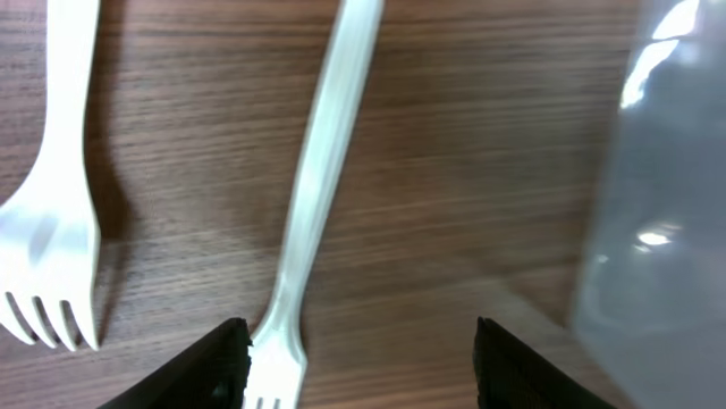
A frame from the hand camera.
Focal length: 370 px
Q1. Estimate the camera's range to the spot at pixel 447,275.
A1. Close to 5.3 in.

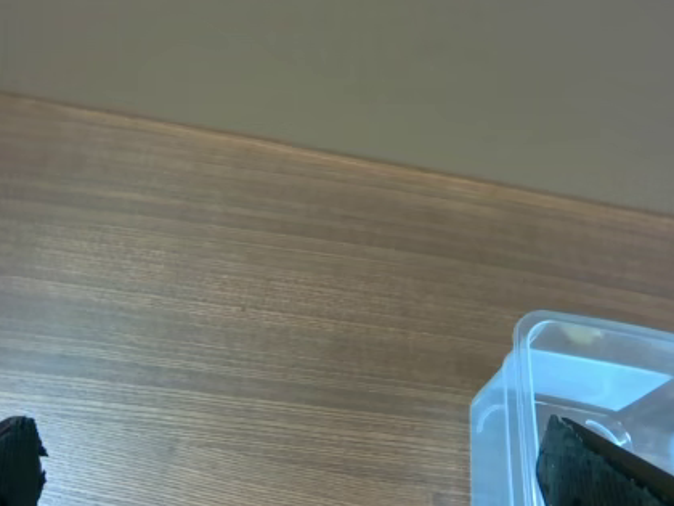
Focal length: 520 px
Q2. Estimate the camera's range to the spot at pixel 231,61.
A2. Close to 16.7 in.

